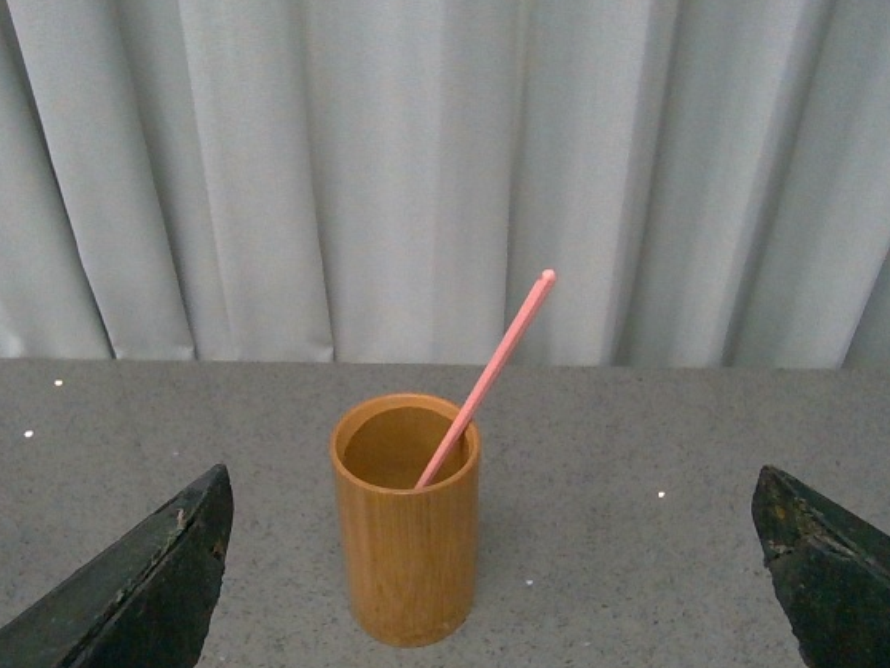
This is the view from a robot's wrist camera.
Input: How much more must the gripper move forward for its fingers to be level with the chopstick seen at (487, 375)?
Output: About 21.1 centimeters.
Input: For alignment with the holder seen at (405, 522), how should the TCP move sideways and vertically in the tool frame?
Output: Correction is 2.0 centimeters left and 17.4 centimeters down.
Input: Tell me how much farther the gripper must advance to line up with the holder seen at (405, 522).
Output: That'd be 15.8 centimeters.
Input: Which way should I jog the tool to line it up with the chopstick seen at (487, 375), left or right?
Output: For the chopstick seen at (487, 375), it's right.
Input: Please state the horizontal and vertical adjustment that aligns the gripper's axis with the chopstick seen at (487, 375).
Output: The gripper should go 2.3 centimeters right and 11.8 centimeters down.
